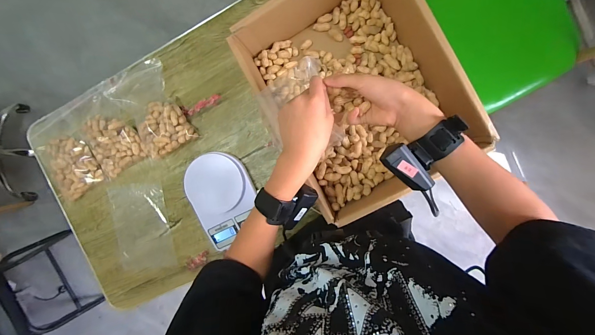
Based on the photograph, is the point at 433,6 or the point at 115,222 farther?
the point at 433,6

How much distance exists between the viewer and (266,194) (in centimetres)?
35.1

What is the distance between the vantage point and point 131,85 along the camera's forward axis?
2.068 feet

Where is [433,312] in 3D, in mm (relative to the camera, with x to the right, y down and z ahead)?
(118, 126, 230)

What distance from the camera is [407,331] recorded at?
22.0 cm

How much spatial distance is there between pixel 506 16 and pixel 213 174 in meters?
0.982

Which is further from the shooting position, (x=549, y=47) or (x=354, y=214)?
(x=549, y=47)

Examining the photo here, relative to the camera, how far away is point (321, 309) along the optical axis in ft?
0.852

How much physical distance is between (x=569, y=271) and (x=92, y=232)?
0.904 m

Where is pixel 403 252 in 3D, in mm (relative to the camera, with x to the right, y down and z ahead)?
(128, 103, 320)

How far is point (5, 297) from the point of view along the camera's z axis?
1181 mm

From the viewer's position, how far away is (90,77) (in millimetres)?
1486

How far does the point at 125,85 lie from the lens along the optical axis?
24.45 inches

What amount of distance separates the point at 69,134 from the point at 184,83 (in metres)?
0.335

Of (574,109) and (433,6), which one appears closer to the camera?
(433,6)

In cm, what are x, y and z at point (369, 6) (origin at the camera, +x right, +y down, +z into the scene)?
(14.6, -32.3, 53.1)

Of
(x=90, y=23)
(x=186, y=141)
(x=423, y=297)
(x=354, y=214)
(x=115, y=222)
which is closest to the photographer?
(x=423, y=297)

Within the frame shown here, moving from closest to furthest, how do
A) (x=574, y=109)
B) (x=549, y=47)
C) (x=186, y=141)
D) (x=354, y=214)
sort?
(x=354, y=214) → (x=186, y=141) → (x=549, y=47) → (x=574, y=109)

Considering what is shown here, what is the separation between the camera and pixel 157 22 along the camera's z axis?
1397 mm

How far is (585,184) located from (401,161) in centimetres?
162.4

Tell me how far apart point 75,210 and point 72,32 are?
1307 mm

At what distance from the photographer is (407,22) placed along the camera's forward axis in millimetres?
480

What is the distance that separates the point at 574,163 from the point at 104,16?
2.510 m
